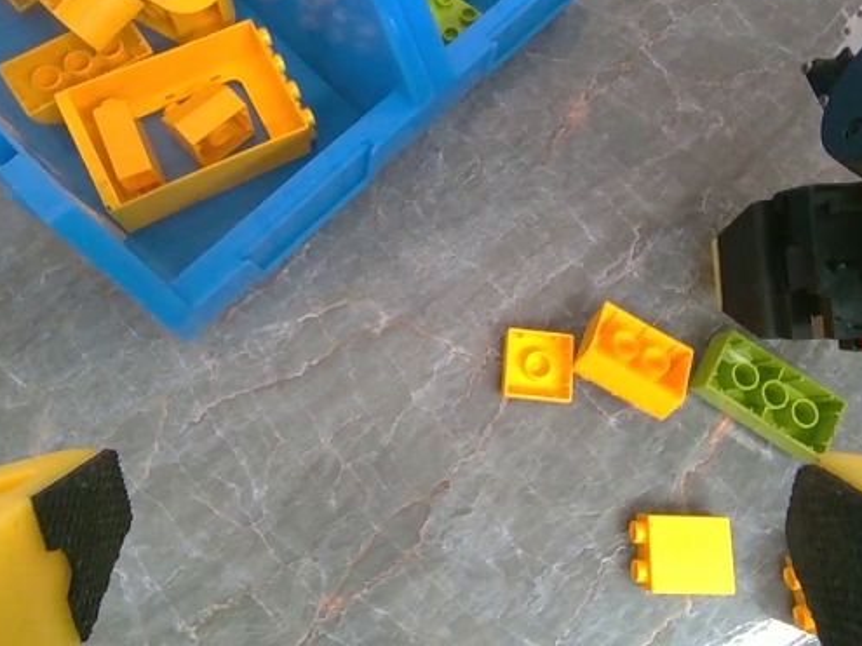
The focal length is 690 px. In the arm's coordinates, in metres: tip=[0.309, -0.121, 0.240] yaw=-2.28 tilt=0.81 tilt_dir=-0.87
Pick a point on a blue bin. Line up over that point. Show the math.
Blue bin: at (222, 281)
Where the gripper would land: (383, 480)
Gap right in the image ~ -0.069 m
Gap up in the image ~ 0.075 m
Image right, in the arm's axes = (cos(yaw), sin(yaw)) = (cos(-2.28), sin(-2.28)) = (-0.651, -0.759)
Image up, in the arm's axes = (-sin(yaw), cos(yaw)) = (0.759, -0.651)
Move = gap right * image right + gap up * image up = -0.069 * (-0.651, -0.759) + 0.075 * (0.759, -0.651) = (0.102, 0.004) m
New position = tip + move = (0.309, -0.121) + (0.102, 0.004) = (0.411, -0.117) m
Length of the move = sqrt(0.102**2 + 0.004**2) = 0.102 m
Lined up already (within 0.02 m)? 0.102 >= 0.02, so no
